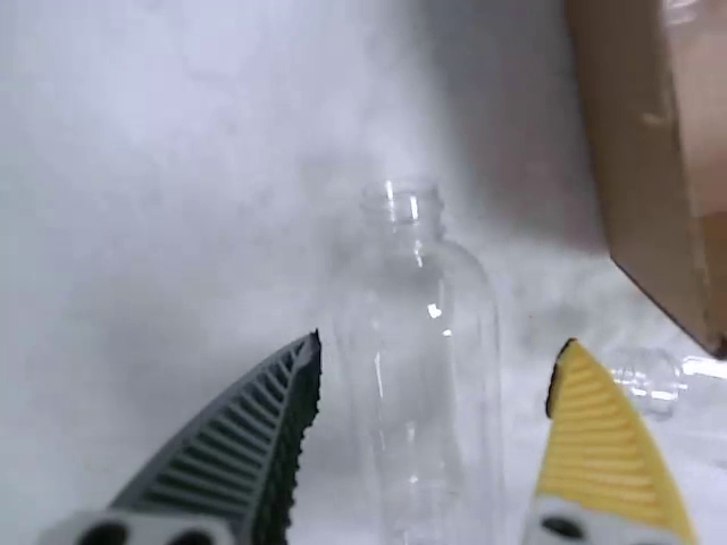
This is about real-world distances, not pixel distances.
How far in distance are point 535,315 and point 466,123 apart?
6.3 centimetres

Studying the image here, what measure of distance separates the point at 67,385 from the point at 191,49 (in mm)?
113

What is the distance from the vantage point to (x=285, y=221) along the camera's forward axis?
0.485 ft

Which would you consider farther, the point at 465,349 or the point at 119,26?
the point at 465,349

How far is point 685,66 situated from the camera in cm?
13.1

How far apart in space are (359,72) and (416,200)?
0.04m

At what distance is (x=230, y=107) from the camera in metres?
0.14

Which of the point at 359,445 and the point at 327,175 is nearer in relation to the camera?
the point at 327,175

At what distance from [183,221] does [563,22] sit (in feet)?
0.38

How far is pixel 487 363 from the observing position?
165 millimetres

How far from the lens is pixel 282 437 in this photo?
10.1 centimetres

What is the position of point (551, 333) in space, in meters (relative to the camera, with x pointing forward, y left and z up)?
(0.162, -0.059, -0.019)

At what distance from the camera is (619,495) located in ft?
0.27

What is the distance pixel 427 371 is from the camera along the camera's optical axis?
164mm

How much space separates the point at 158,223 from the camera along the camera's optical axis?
148 millimetres

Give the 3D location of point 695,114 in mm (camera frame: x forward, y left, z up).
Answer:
(136, -87, 42)
